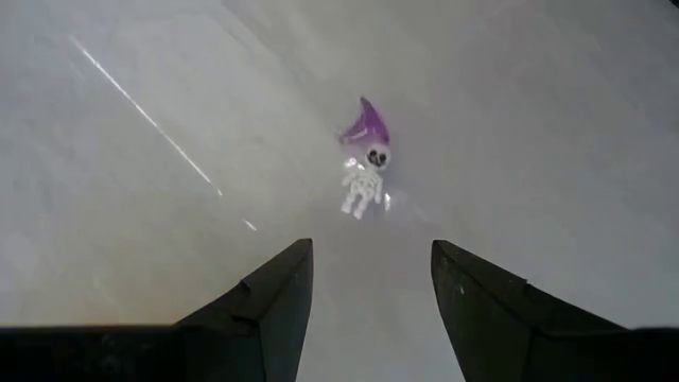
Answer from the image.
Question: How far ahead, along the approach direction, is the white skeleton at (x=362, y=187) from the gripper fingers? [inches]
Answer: Approximately 2.0 inches.

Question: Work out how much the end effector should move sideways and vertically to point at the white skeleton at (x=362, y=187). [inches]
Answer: 0.1 inches to the left and 0.2 inches up.

